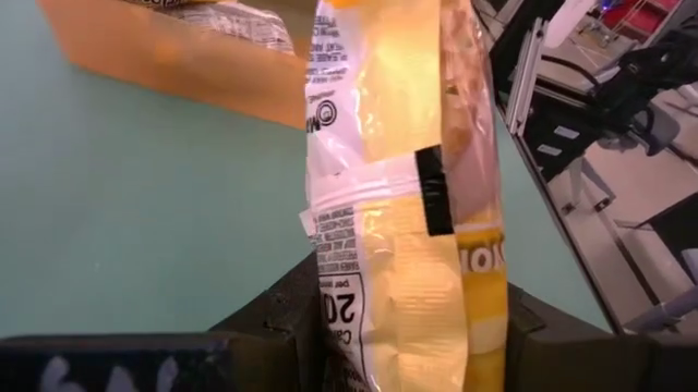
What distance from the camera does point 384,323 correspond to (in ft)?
0.212

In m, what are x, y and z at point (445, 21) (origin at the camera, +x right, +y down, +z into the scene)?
(0.018, -0.034, 0.067)

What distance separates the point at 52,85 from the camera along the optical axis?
240mm

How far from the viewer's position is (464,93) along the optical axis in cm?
6.7

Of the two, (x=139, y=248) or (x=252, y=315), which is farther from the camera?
(x=139, y=248)

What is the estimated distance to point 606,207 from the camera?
2.027 meters

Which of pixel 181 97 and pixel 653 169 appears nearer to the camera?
pixel 181 97

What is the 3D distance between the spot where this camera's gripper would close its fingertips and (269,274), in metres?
0.115

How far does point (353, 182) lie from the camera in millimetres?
69

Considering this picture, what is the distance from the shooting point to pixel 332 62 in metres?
0.074

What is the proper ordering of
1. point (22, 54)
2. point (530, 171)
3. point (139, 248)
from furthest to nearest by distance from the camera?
point (530, 171)
point (22, 54)
point (139, 248)

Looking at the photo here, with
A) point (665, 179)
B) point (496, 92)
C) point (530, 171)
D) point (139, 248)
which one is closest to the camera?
point (139, 248)

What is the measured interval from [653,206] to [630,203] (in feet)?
0.725

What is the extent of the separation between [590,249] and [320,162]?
2.041m

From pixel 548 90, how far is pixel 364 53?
22.22 inches

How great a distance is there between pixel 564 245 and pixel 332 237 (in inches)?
12.95

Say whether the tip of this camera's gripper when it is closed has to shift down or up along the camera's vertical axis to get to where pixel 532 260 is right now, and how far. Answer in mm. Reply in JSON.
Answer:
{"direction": "down", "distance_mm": 33}

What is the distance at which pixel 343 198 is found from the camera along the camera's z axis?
2.79 inches

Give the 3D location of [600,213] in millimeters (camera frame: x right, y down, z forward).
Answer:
(1395, 81, 1967)

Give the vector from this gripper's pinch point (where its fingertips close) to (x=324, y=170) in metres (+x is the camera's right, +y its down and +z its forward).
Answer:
(-0.016, -0.025, -0.036)

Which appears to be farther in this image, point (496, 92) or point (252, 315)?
point (496, 92)

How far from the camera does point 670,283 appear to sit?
1.758 metres

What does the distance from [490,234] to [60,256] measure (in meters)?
0.202

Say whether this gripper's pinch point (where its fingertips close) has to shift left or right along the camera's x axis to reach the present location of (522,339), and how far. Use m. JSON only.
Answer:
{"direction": "right", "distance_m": 0.018}

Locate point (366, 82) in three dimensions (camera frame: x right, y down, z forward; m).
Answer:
(0.003, -0.023, 0.070)

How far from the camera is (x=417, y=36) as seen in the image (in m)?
0.066
